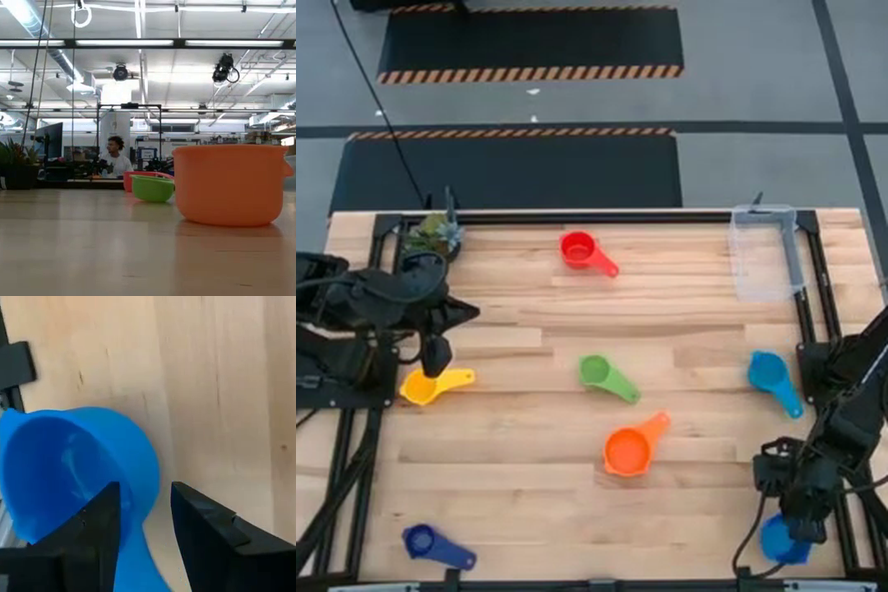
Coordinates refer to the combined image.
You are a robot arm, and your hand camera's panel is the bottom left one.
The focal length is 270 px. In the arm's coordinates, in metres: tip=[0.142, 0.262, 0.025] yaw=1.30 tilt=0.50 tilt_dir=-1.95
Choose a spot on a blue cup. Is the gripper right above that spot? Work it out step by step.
Blue cup: pixel (76, 473)
Spot straight below the gripper: (180, 460)
Error right in the picture ≈ -0.062 m
Error up in the picture ≈ -0.016 m
Picture right, in the arm's axes = (cos(yaw), sin(yaw)) = (cos(1.30), sin(1.30)) = (0.267, 0.964)
Picture up, in the arm's axes = (-sin(yaw), cos(yaw)) = (-0.964, 0.267)
Move = error right * picture right + error up * picture up = -0.062 * (0.267, 0.964) + (-0.016) * (-0.964, 0.267) = (-0.001, -0.064) m
New position = tip + move = (0.142, 0.262) + (-0.001, -0.064) = (0.141, 0.198) m
Length of the move = sqrt((-0.001)^2 + (-0.064)^2) = 0.064 m
Lined up (within 0.02 m)? 0.064 >= 0.02, so no
